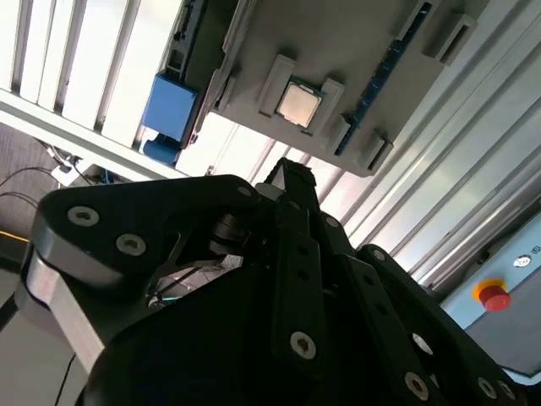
Set the gripper width for the chip: how wide is it, in centimetres? Format: JSON
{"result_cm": 3.2}

What's the z-distance of the red button from the camera, in centimetres? Format: JSON
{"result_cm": 36.5}

Which has the larger distance to the camera, the blue rail or the chip? Format: JSON
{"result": "chip"}

